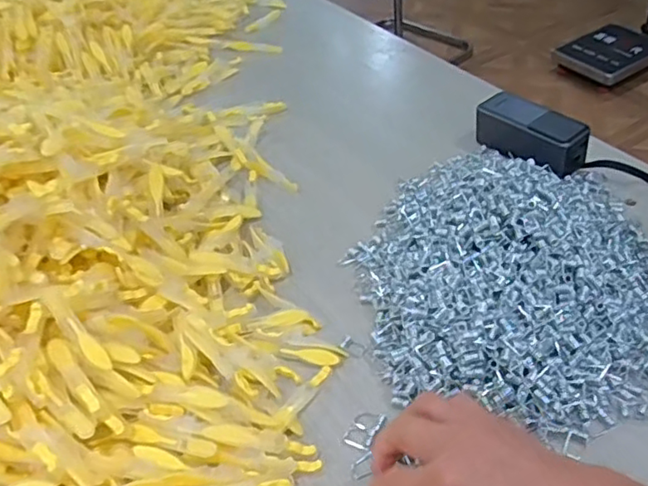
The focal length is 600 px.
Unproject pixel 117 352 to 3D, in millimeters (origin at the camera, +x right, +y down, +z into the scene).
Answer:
(-148, 82, 487)

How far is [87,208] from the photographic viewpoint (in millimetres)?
561

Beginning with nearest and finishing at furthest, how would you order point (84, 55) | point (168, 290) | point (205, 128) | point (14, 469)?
point (14, 469) → point (168, 290) → point (205, 128) → point (84, 55)

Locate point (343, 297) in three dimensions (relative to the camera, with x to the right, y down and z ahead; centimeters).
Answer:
(2.1, 5.0, 55.0)

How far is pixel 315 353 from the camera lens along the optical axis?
1.632 feet

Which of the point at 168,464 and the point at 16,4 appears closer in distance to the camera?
the point at 168,464

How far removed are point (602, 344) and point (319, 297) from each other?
0.831 feet

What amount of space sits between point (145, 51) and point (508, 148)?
0.569m

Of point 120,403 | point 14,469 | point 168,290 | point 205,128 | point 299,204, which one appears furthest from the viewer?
point 205,128

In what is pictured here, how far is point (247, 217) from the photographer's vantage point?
642 millimetres

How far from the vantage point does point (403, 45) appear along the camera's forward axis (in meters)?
0.954

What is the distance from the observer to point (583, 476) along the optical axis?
0.311 meters

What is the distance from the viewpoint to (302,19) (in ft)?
3.453

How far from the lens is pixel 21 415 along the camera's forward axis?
444 mm

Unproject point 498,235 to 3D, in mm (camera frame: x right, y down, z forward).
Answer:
(151, -6, 497)

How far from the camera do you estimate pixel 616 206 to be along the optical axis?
577 millimetres

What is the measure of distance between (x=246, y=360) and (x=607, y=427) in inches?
11.07

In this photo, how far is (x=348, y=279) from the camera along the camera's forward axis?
0.563 meters

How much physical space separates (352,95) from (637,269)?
19.96 inches

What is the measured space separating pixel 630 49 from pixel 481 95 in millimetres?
1907

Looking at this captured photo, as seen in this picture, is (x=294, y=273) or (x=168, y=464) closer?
(x=168, y=464)

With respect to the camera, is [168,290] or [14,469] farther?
[168,290]

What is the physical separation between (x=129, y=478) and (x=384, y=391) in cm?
18.2
